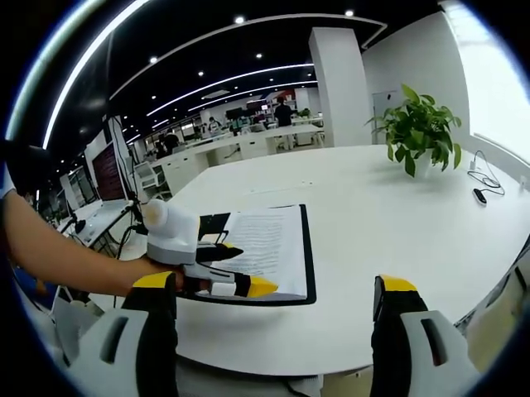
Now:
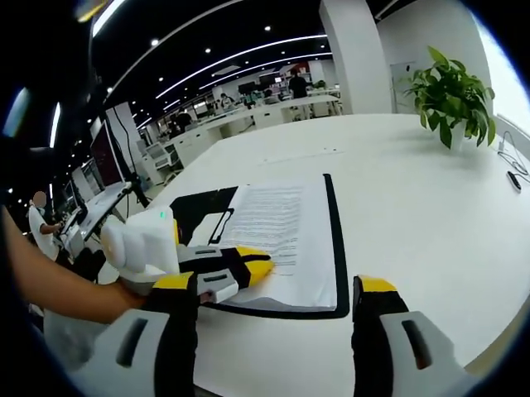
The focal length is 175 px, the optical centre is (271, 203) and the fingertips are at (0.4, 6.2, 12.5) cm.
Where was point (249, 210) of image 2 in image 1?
[241, 232]
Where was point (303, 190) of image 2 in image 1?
[283, 217]
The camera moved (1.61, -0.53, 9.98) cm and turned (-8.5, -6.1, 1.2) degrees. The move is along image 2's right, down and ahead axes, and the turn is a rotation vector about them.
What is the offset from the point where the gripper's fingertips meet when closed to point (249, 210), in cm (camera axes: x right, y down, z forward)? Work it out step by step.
Match in image 1: (241, 232)
Lens distortion: too large to triangulate
Depth by eye ≈ 34.6 cm
Right of the camera = (x - centre x) · depth / focal length = (249 - 271) · 34.6 / 175 = -4.3 cm
Down from the camera = (y - centre y) · depth / focal length = (210 - 203) · 34.6 / 175 = 1.4 cm
Offset = (right, down, depth) - fingertips = (-4.3, 1.4, 34.6) - (0.4, 6.2, 12.5) = (-4.7, -4.8, 22.1) cm
Between the fingers? no
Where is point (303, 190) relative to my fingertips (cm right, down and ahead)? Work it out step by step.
Match in image 1: (283, 217)
Lens distortion: small
With the camera's turn undone = (283, 217) rotated by (8.5, 6.1, -1.2) degrees = (302, 191)
Disparity in x = 302 - 303 = -1 px, too small to triangulate
Depth by eye ≈ 35.5 cm
Right of the camera = (x - centre x) · depth / focal length = (303 - 271) · 35.5 / 175 = 6.5 cm
Down from the camera = (y - centre y) · depth / focal length = (190 - 203) · 35.5 / 175 = -2.6 cm
Offset = (right, down, depth) - fingertips = (6.5, -2.6, 35.5) - (0.4, 6.2, 12.5) = (6.1, -8.8, 23.0) cm
Between the fingers? no
